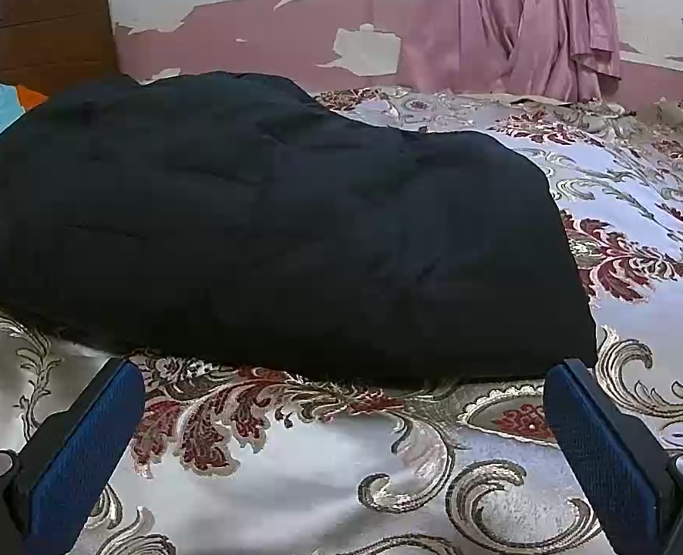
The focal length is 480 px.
**Question:** From the camera's point of view, is the point at <174, 184> more than 20 cm away? True or false?
**Answer:** True

**Question:** the depth at the point at <274, 163> (centimetres)?
**Answer:** 32 cm

**Question:** From where the camera is, is the point at <348, 79> the more distant one compared to the point at <240, 86>? True or false?
**Answer:** True

**Question:** The point at <181, 23> closer than 100 cm to the lens? True or false?
**Answer:** False

**Question:** How distant is the point at <62, 15> from the point at <274, 163> (centimetres)?
**Answer:** 142 cm

**Question:** Would you say the point at <62, 15> sits under 200 cm away from the camera? True or false?
**Answer:** True

**Question:** How far would I have to move to get from the point at <174, 184> to the point at <181, 23> in a straight line (centimetres)?
**Answer:** 148 cm

**Question:** How far is the point at <240, 86> away from the point at <2, 553> (centimetres)?
**Answer:** 41 cm

